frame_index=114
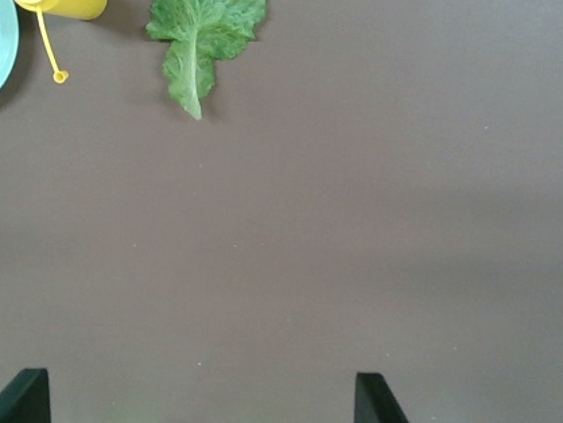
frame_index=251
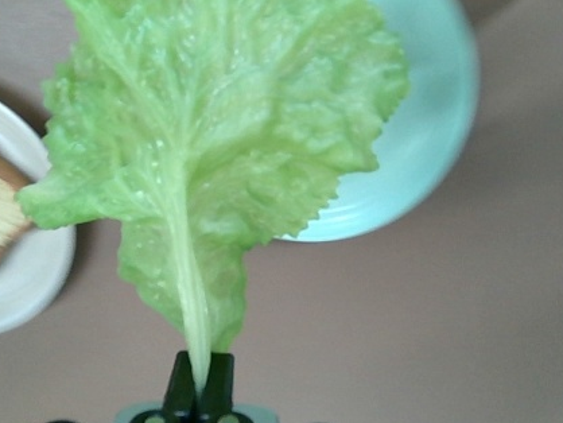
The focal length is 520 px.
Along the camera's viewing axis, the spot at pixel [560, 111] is thirty-seven centimetres out.
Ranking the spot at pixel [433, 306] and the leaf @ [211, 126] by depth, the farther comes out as the spot at pixel [433, 306].
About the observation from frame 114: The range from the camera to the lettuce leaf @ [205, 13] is fifty-three centimetres.
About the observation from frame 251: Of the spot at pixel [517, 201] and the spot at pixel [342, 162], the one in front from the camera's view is the spot at pixel [342, 162].
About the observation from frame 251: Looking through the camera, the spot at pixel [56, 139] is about sixteen centimetres away.
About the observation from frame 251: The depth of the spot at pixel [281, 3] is fifteen centimetres.
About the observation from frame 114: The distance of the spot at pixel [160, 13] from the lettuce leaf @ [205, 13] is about five centimetres.
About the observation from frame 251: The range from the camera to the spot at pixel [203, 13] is fifteen centimetres.
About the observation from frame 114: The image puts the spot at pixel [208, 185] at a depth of sixty centimetres.
